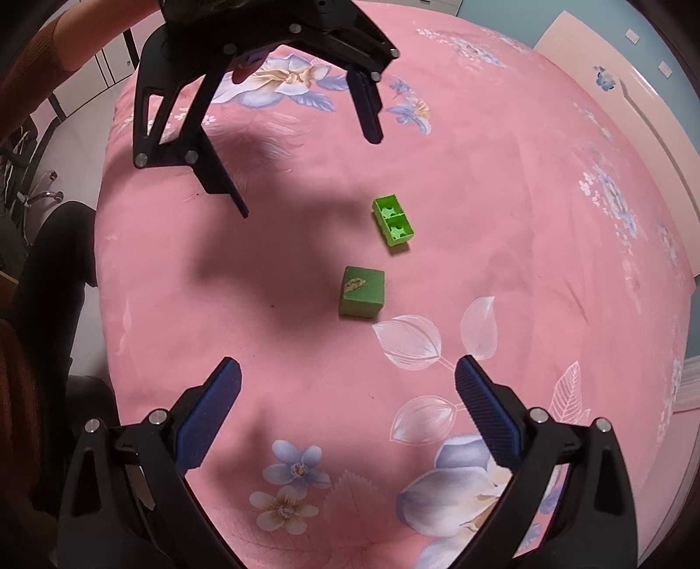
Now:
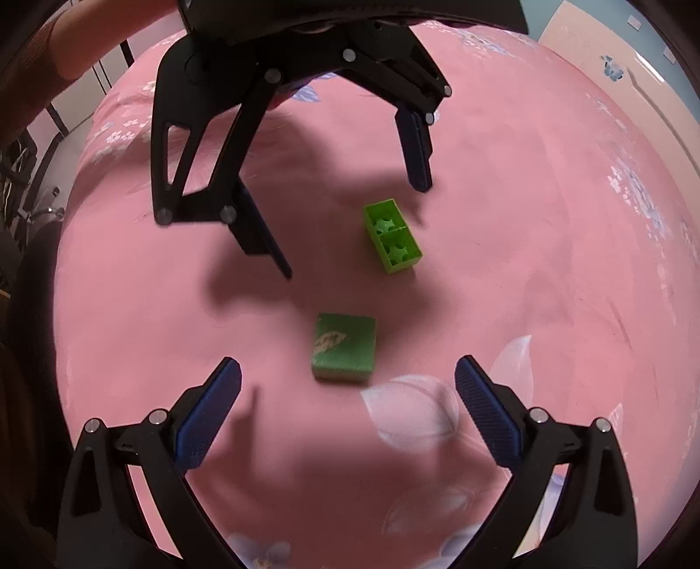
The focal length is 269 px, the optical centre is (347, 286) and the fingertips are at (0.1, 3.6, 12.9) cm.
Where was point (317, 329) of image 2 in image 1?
[346, 277]
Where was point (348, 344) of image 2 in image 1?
[367, 286]
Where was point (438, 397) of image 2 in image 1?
[427, 332]
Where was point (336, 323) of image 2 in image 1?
[358, 273]
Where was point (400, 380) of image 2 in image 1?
[400, 318]
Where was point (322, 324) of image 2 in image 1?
[349, 273]
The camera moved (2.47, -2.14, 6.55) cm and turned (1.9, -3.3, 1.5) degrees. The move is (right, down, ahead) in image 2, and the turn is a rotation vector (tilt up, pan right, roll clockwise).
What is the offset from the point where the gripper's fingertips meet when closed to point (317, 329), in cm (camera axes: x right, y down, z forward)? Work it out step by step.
In image 1: (346, 277)
Lens distortion: small
Without the rotation = (346, 277) rotated by (-1.9, 3.3, -1.5) degrees = (361, 286)
Shift in x = 361 - 317 = 44 px
Pixels from centre = 361 - 347 = 14 px
Depth = (focal length * move right - pixels from centre * move ahead) / shift = (269 * 2.47 - 14 * 6.55) / 44 = (664.43 - 91.7) / 44 = 572.73 / 44 = 13.0 cm
Right of the camera = (x - centre x) * depth / focal length = (317 - 347) * 13.0 / 269 = -1.4 cm
Down from the camera = (y - centre y) * depth / focal length = (329 - 286) * 13.0 / 269 = 2.1 cm
Offset = (right, down, depth) - fingertips = (-1.4, 2.1, 13.0) - (0.1, 3.6, 12.9) = (-1.5, -1.5, 0.1) cm
Between the fingers? maybe
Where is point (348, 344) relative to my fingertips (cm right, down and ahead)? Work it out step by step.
In image 1: (367, 286)
Lens distortion: small
Without the rotation = (367, 286) rotated by (-1.9, 3.3, -1.5) degrees = (383, 294)
Shift in y = 294 - 344 = -50 px
Pixels from centre = 294 - 286 = 8 px
Depth = (focal length * move down - pixels from centre * move ahead) / shift = (269 * (-2.14) - 8 * 6.55) / (-50) = (-575.66 - 52.4) / (-50) = -628.06 / (-50) = 12.6 cm
Right of the camera = (x - centre x) * depth / focal length = (348 - 347) * 12.6 / 269 = 0.0 cm
Down from the camera = (y - centre y) * depth / focal length = (344 - 286) * 12.6 / 269 = 2.7 cm
Offset = (right, down, depth) - fingertips = (0.0, 2.7, 12.6) - (0.1, 3.6, 12.9) = (-0.1, -0.9, -0.3) cm
Between the fingers? yes
